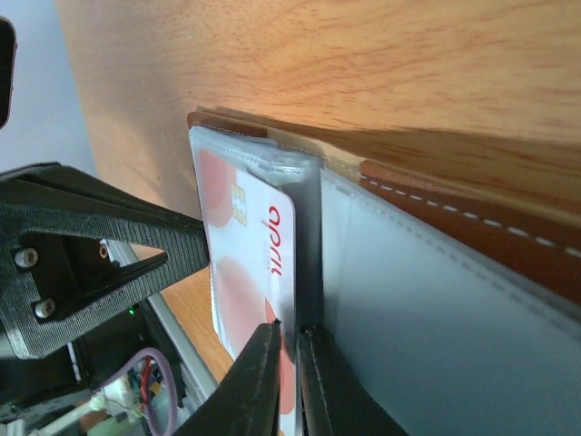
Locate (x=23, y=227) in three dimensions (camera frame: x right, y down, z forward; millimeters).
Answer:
(-90, 4, 120)

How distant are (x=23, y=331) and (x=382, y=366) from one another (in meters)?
0.13

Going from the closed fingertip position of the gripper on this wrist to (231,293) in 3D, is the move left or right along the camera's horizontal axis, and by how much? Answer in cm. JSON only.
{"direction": "left", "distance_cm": 2.1}

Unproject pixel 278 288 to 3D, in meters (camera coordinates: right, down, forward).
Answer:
(-0.003, 0.019, 0.092)

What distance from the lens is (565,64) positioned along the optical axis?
0.139 ft

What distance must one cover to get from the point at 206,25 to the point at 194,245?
77 millimetres

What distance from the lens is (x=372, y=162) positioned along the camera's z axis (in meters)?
0.07

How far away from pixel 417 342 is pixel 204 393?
248mm

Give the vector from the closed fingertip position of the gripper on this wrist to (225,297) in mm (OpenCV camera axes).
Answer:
(-24, -3, 39)

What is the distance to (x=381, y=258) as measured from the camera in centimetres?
6.8

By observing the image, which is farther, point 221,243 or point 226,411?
point 221,243

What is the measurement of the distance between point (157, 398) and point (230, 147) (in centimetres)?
33.6

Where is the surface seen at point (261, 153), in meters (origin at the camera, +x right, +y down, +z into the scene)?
(-0.006, -0.015, 0.088)

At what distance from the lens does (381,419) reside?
52 millimetres

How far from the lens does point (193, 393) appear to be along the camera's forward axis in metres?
0.30

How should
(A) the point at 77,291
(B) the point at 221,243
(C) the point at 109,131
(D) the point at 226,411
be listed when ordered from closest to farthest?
1. (D) the point at 226,411
2. (B) the point at 221,243
3. (A) the point at 77,291
4. (C) the point at 109,131

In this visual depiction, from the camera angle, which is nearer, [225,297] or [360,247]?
[360,247]

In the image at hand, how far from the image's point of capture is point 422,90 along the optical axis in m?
0.06

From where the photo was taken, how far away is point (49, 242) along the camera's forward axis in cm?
13.5

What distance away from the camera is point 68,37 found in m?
0.42

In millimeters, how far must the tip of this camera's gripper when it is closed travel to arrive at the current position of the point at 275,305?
10

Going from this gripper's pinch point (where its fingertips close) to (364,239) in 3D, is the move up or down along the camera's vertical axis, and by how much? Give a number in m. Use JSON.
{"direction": "up", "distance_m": 0.029}

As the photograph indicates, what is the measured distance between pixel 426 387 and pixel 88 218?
0.12 meters

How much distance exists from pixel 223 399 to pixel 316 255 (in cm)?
3.9

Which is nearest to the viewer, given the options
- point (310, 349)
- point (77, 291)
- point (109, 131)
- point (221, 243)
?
point (310, 349)

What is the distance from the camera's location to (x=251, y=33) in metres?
0.10
